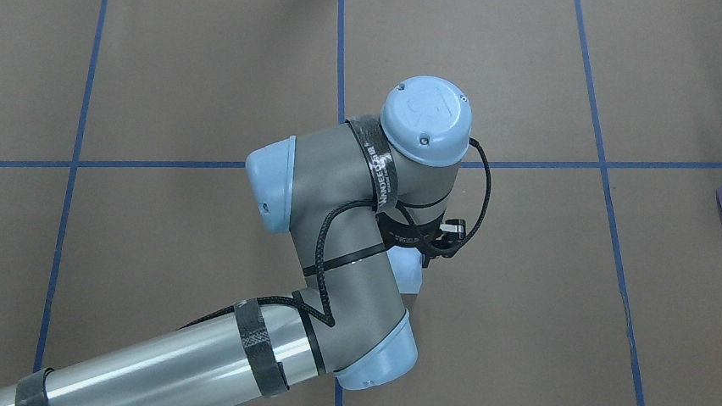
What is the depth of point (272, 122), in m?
0.926
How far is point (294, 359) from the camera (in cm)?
47.8
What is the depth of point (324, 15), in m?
0.998
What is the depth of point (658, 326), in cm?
82.0
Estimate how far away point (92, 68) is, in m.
0.948
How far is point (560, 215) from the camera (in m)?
0.875
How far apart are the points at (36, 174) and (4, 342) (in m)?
0.254
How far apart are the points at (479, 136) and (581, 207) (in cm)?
18.6
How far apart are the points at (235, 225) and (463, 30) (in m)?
0.500
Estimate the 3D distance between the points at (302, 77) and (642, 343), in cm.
64.0
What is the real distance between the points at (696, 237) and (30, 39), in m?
1.087
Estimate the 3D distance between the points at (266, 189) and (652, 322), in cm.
61.0
